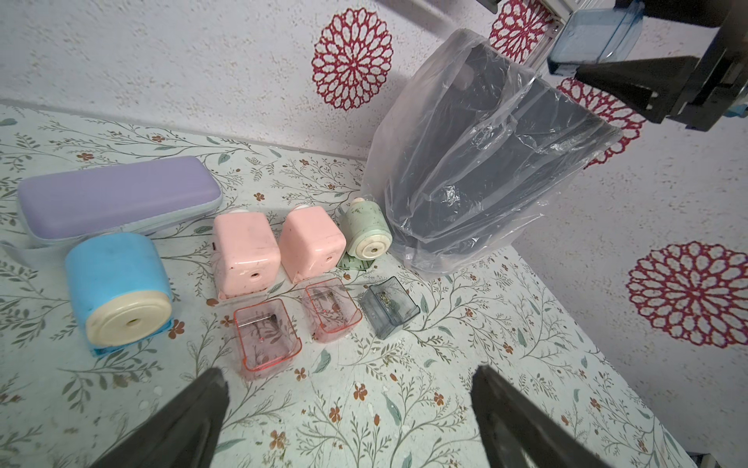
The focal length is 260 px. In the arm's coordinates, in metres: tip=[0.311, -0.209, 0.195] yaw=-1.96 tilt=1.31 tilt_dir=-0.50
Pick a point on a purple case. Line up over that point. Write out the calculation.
Purple case: pixel (141, 197)
Spot straight below the gripper: (267, 462)
Offset right in the image ≈ -0.182 m
Offset up in the image ≈ 0.187 m
Image right, in the arm's axes = (cos(yaw), sin(yaw)) = (cos(-1.96), sin(-1.96)) = (-0.379, -0.925)
Image up, in the arm's axes = (-sin(yaw), cos(yaw)) = (0.925, -0.379)
Move = offset right × image right + offset up × image up = -0.182 × (-0.379, -0.925) + 0.187 × (0.925, -0.379) = (0.242, 0.097) m
New position = tip + move = (0.311, -0.209) + (0.242, 0.097) = (0.553, -0.112) m
Length of the move = √(0.242² + 0.097²) = 0.261 m
Already lined up (within 0.02 m)? 0.261 ≥ 0.02, so no
